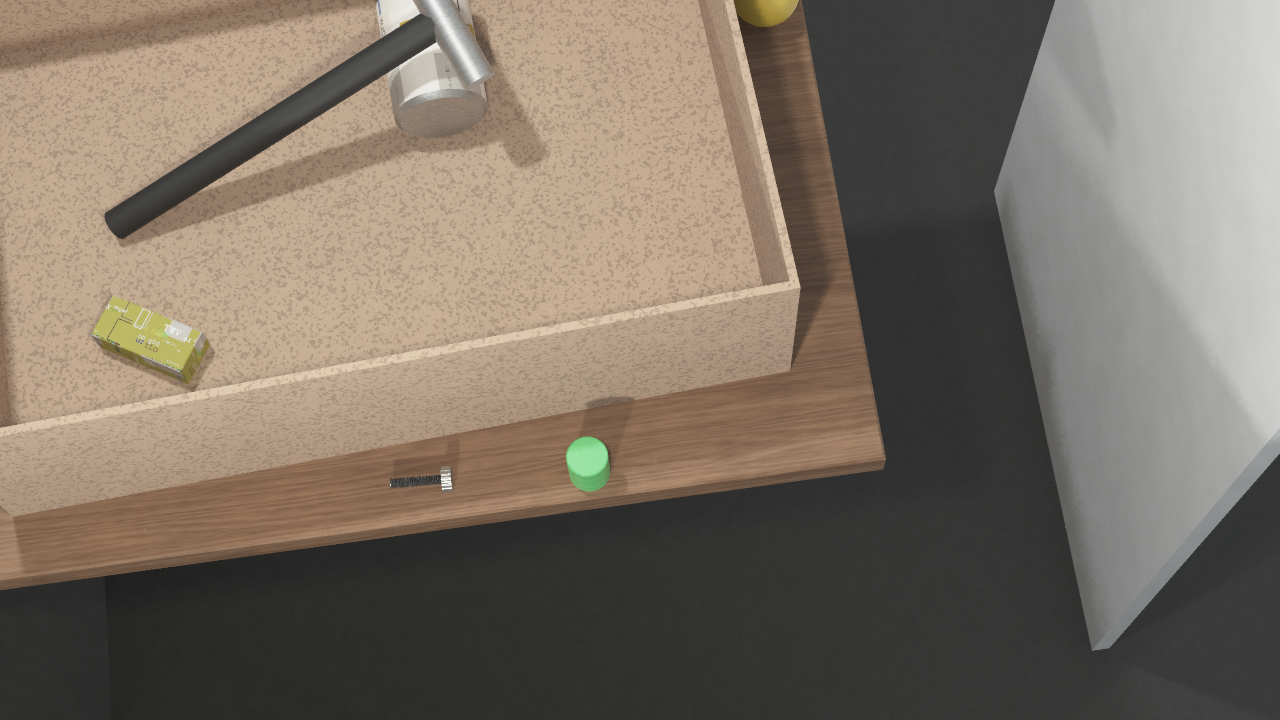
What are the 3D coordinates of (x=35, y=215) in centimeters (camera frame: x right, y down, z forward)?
(-48.1, -11.5, 165.5)

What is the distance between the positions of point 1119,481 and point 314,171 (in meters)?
0.924

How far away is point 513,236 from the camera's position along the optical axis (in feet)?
5.375

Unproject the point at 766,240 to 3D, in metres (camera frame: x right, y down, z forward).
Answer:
(0.093, -0.088, 1.536)

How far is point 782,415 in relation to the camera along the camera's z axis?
5.199 ft

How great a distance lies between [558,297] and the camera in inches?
63.76

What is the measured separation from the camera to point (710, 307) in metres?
1.440

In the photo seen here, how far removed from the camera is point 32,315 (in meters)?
1.625

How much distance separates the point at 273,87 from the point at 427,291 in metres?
0.223

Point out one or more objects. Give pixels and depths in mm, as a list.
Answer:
- box (150, 339): 1585 mm
- bolt (427, 480): 1561 mm

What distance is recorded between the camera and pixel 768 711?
7.694 ft

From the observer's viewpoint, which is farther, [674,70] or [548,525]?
[548,525]

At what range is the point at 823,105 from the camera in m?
2.604

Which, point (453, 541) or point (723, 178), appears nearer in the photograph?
point (723, 178)

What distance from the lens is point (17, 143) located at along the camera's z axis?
5.503 feet

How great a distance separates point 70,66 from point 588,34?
16.70 inches

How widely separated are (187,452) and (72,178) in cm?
29.0

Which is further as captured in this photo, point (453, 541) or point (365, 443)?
point (453, 541)
